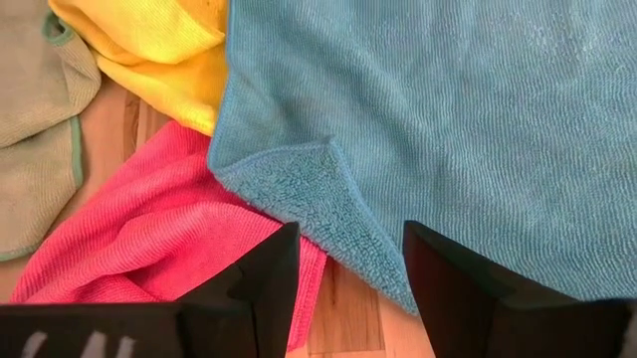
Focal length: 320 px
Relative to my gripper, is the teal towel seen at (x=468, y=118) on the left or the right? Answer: Right.
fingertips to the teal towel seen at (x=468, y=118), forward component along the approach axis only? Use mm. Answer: 97 millimeters.
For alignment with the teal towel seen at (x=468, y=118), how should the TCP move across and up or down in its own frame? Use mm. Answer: Right 75 millimeters / up 23 millimeters.
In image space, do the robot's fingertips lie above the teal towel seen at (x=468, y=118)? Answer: No.
